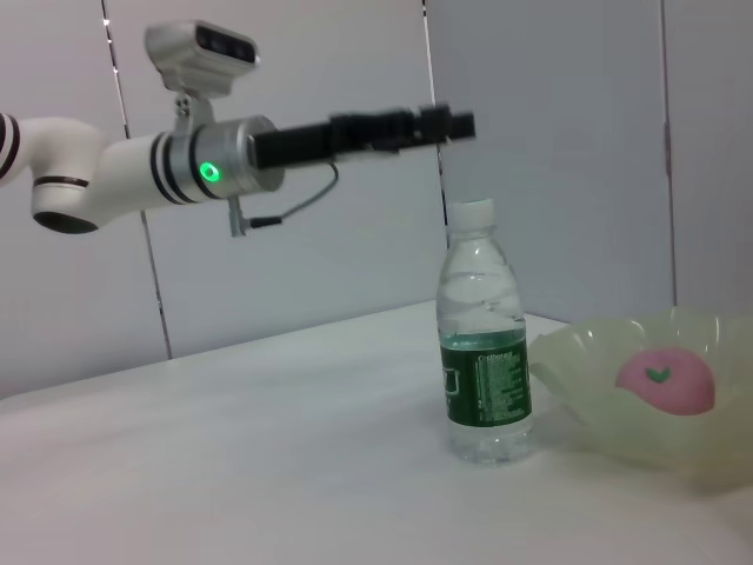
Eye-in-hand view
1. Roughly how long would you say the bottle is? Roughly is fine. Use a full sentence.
The longest visible dimension of the bottle is 177 mm.
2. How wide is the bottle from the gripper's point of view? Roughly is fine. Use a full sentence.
To grasp the bottle, the gripper must open about 58 mm.
